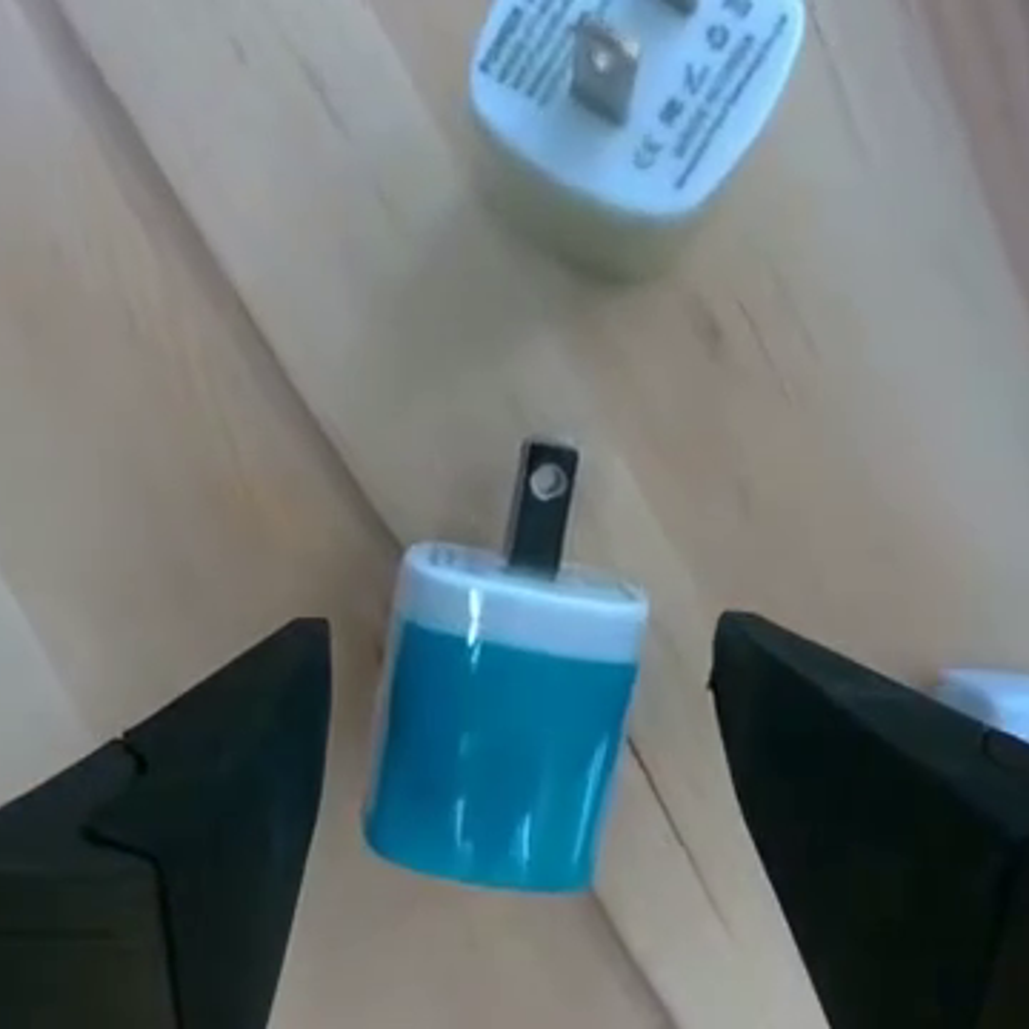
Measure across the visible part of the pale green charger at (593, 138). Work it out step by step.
True size ≈ 2.8 cm
Edge pixels: (481, 138), (756, 138)
Apparent size = 756 - 481 = 275 px
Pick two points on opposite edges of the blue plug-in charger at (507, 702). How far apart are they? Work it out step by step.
True size ≈ 5.5 cm
Edge pixels: (482, 883), (543, 444)
Apparent size = sqrt((543 - 482)^2 + (883 - 444)^2) = 443 px
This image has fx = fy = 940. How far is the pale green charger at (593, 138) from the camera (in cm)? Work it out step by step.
Depth = focal length * true size / apparent size = 940 * 2.8 / 275 = 9.6 cm
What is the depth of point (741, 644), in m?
0.099
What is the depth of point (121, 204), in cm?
13.5
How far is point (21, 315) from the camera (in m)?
0.138
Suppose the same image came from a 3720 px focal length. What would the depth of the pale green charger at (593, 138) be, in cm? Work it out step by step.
Depth = focal length * true size / apparent size = 3720 * 2.8 / 275 = 37.9 cm
